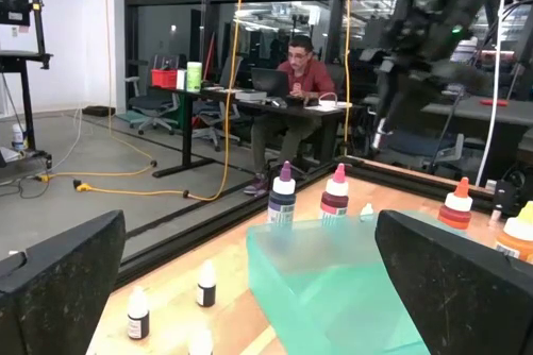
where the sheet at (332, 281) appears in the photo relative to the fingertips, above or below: Below.
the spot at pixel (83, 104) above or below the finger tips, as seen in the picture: Above.
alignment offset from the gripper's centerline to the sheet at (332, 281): Right: 0.114 metres / down: 0.202 metres.
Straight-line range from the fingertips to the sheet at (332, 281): 0.327 metres.
